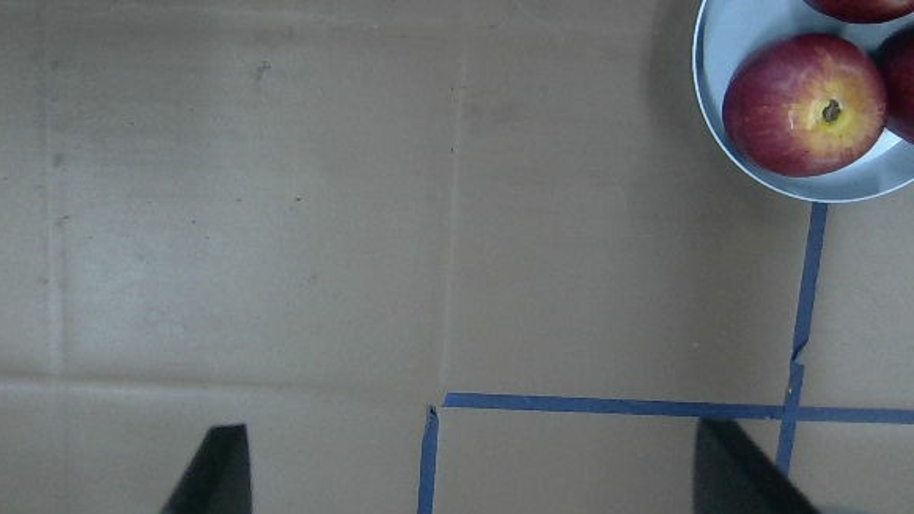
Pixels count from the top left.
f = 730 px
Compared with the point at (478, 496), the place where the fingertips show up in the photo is higher.
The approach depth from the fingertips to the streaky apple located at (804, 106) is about 23.0 centimeters.
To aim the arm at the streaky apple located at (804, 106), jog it 19.3 centimeters right and 7.4 centimeters up.
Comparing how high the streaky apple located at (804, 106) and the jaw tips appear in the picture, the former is higher.
